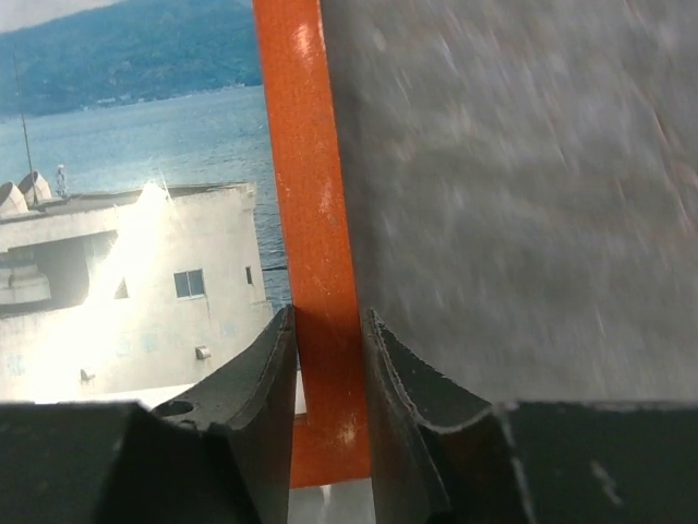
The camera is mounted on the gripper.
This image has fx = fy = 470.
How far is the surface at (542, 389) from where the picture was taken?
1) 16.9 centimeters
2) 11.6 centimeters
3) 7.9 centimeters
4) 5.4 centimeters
1
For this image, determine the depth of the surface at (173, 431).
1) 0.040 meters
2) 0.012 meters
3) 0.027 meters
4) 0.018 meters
1
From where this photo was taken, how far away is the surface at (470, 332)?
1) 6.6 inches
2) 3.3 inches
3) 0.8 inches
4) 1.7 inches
1
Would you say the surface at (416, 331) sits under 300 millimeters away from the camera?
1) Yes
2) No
1
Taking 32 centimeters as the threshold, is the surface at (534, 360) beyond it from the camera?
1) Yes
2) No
2
